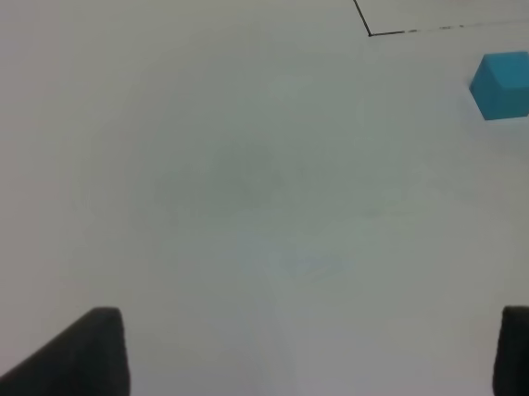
Moving straight along its axis, the tool tip reaches the level of the small cyan-blue plain cube at pixel <507, 87> after 13.2 in.
Relative to the gripper, the small cyan-blue plain cube at pixel <507, 87> is on the right.
